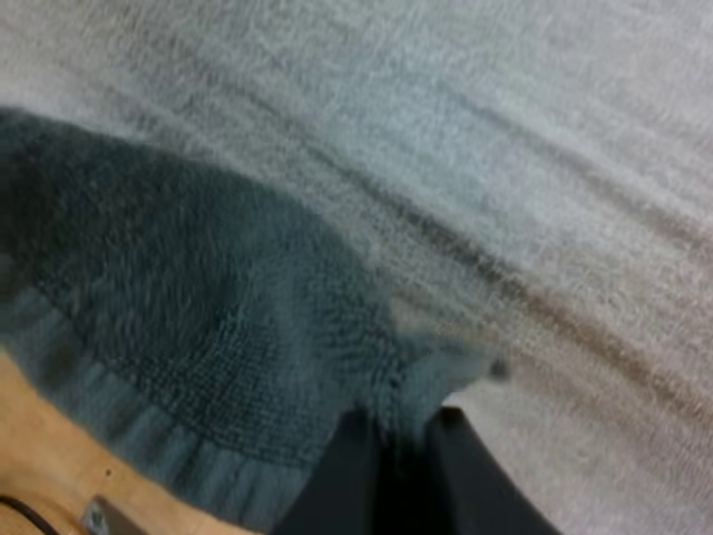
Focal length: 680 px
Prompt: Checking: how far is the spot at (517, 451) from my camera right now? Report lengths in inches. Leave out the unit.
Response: 13.9

